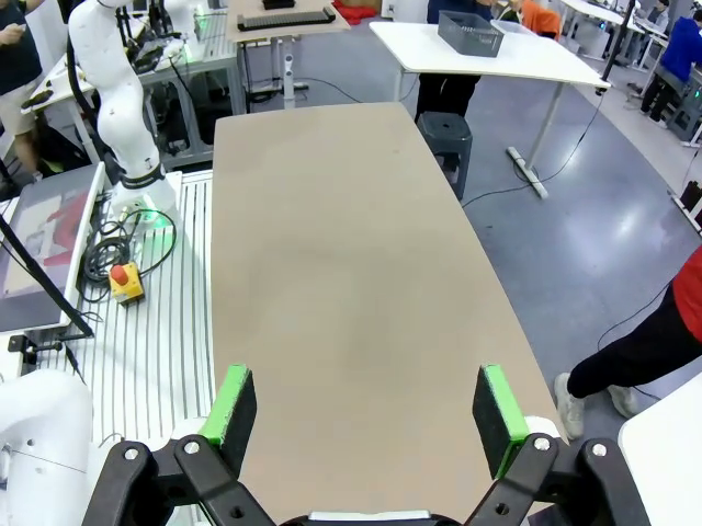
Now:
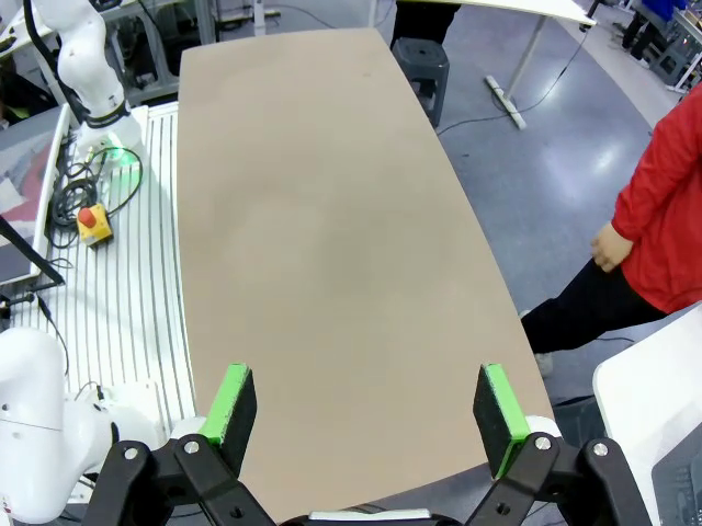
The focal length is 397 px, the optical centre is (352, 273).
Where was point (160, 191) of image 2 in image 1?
[193, 255]
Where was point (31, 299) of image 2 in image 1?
[59, 348]
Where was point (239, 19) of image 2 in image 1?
[269, 90]
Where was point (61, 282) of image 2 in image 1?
[91, 334]
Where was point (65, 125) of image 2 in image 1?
[100, 183]
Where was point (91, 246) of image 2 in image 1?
[122, 303]
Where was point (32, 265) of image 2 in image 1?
[62, 314]
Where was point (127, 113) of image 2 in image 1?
[162, 177]
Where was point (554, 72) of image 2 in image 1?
[573, 139]
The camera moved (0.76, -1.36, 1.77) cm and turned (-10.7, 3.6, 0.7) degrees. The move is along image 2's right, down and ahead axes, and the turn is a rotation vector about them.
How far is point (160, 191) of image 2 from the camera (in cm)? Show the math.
Match in image 1: (193, 255)
Lens distortion: too large to triangulate
Depth by eye: about 91.7 cm
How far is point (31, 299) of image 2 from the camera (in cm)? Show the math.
Match in image 1: (59, 348)
Lens distortion: too large to triangulate
Depth by eye: about 72.6 cm
